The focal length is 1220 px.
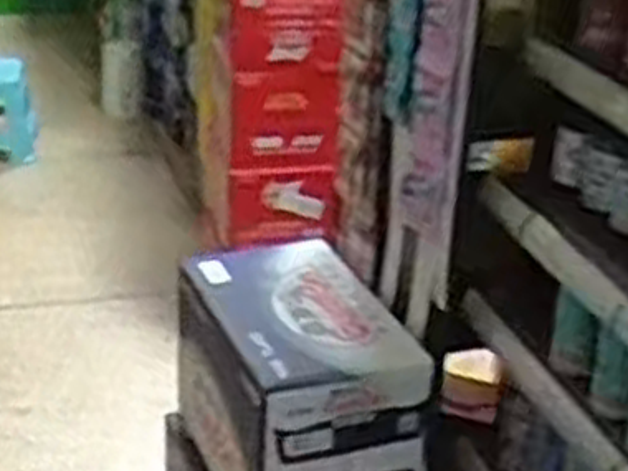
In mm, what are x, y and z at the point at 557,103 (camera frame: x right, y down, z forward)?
(271, -149, 1411)

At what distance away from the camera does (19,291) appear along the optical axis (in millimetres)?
2626

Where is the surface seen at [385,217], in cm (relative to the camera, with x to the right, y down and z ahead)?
(9.3, -2.4, 162.8)

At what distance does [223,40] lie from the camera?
7.163 ft

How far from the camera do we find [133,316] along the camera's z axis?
8.393 feet

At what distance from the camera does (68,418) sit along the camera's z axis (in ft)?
7.494

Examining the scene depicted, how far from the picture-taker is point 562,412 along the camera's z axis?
4.767 feet

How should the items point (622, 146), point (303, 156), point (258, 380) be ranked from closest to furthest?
1. point (622, 146)
2. point (258, 380)
3. point (303, 156)

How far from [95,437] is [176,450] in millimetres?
480

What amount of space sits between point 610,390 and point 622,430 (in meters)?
0.059

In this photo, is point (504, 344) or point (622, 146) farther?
point (504, 344)

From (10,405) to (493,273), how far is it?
1156 millimetres

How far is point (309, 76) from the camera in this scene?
210.8 cm

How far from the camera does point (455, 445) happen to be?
1657mm

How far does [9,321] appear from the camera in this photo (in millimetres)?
2535

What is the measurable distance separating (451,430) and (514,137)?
1.310 ft

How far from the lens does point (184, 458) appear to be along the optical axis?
1.765 metres

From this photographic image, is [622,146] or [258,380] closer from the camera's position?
[622,146]

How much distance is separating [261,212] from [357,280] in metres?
0.706

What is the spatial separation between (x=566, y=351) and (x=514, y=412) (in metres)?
0.277

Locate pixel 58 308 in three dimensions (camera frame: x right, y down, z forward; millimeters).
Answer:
(-549, 158, 2599)

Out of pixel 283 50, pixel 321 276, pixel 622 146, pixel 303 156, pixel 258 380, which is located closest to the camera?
pixel 622 146
